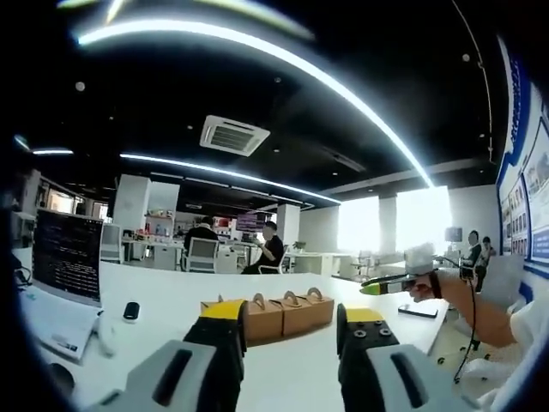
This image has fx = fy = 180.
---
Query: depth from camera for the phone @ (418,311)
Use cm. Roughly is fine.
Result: Estimated at 49 cm.
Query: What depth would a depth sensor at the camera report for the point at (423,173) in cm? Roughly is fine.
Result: The depth is 278 cm.
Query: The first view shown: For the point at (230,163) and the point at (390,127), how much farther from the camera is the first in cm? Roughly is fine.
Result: My estimate is 204 cm.
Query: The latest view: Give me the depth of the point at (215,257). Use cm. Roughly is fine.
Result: It's 260 cm away.
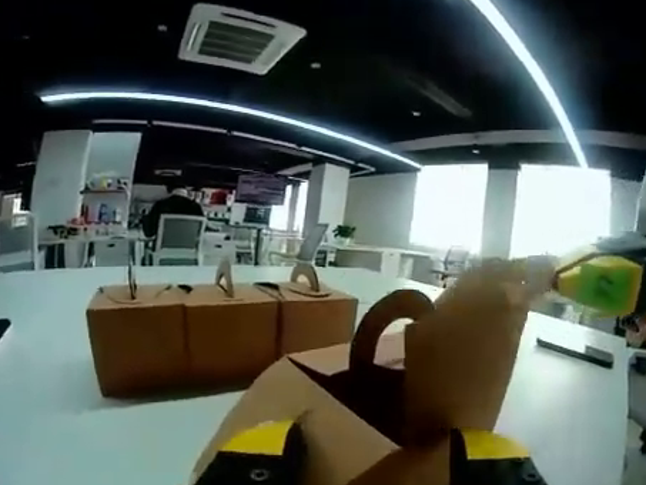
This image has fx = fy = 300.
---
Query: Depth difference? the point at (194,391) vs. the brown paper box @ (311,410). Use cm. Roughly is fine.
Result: Approximately 12 cm.
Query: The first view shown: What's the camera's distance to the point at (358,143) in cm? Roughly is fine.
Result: Looks like 290 cm.
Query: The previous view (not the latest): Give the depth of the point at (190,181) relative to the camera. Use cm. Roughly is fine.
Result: 467 cm from the camera.
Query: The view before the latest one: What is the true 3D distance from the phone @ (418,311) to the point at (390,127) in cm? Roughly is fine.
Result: approx 218 cm
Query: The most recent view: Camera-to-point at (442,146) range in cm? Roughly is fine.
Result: 434 cm or so.
